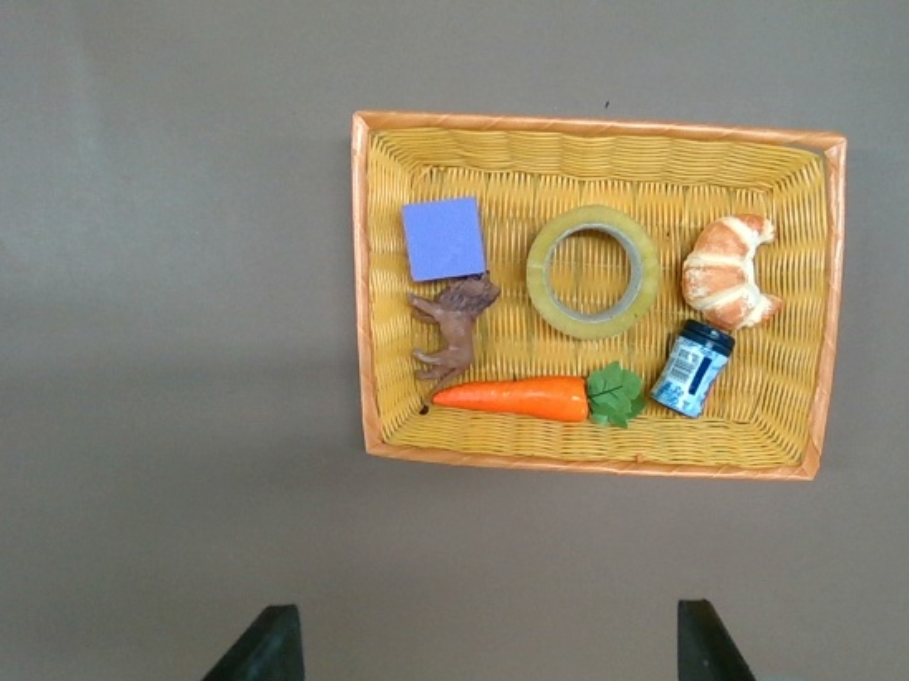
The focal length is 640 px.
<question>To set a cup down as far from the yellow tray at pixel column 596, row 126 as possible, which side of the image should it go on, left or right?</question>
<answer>left</answer>
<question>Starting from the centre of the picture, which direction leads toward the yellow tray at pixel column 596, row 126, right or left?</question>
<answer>right</answer>
